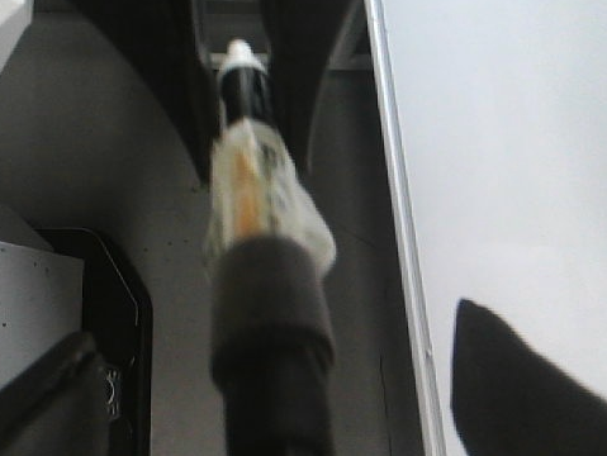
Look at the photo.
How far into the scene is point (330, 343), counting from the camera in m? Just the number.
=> 0.098
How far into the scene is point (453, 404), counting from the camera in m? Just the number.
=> 0.120
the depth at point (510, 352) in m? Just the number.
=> 0.099
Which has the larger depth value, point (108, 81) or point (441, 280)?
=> point (108, 81)
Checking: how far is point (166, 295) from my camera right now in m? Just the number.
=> 1.108
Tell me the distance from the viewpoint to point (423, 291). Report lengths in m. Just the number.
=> 0.465
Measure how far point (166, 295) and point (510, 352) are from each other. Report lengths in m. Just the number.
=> 1.051
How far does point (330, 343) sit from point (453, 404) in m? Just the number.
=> 0.036
